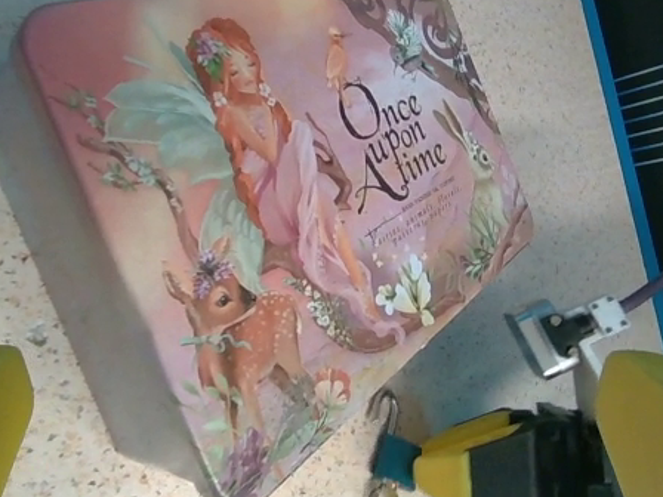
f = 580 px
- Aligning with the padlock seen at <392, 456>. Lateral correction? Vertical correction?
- right by 0.048 metres / down by 0.231 metres
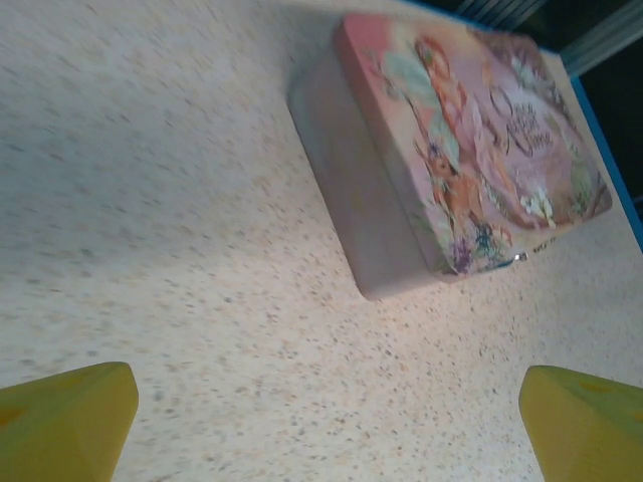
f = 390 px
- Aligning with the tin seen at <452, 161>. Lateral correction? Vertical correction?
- right by 0.078 metres / up by 0.006 metres
